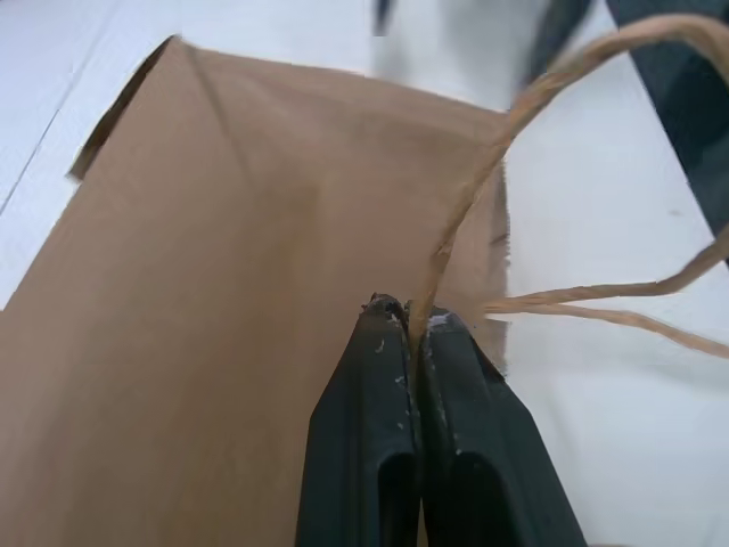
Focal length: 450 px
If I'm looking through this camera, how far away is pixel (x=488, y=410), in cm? 6.2
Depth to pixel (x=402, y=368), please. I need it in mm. 68
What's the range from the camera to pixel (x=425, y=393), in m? 0.067
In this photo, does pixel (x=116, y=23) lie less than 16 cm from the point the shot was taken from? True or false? false
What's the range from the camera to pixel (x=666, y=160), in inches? 8.6
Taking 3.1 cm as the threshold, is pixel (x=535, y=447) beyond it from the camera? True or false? true
